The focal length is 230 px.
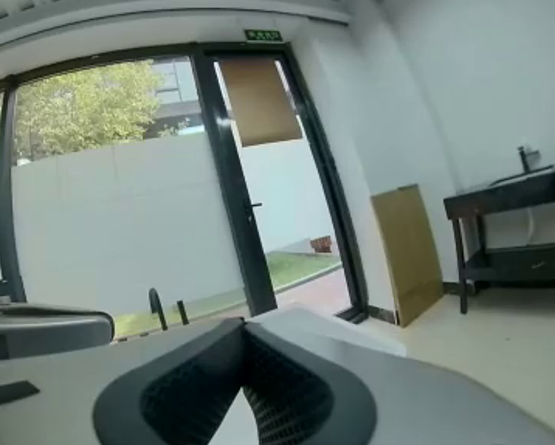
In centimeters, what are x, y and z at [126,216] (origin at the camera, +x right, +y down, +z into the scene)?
(-102.5, -3.0, 140.1)

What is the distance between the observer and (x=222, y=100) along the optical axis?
168.9cm

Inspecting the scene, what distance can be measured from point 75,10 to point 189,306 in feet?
7.469

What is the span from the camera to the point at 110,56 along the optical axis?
1.331 meters

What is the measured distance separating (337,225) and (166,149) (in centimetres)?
147.9

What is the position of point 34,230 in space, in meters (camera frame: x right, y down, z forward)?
(-1.662, 0.090, 1.125)

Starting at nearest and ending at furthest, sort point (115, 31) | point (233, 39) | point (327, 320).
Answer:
point (327, 320), point (115, 31), point (233, 39)

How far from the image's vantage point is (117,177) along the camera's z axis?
54.62 inches

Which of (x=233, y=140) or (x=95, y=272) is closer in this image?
(x=95, y=272)

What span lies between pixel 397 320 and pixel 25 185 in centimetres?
295.8

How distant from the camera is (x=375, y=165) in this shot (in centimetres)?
178.6

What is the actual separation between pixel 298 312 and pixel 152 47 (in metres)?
2.217

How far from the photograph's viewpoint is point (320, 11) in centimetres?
170.1

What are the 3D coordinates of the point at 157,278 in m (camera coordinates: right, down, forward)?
(-0.804, 0.393, 1.452)

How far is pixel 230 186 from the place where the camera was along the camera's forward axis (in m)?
1.648

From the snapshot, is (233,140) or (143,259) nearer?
(143,259)

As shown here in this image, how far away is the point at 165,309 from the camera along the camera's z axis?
4.779ft

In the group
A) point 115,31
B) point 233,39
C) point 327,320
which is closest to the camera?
point 327,320

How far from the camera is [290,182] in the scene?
1863 millimetres

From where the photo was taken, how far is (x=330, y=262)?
1944 mm

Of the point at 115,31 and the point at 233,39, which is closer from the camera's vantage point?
the point at 115,31

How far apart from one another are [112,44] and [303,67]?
167.2cm

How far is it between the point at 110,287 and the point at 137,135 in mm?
1106
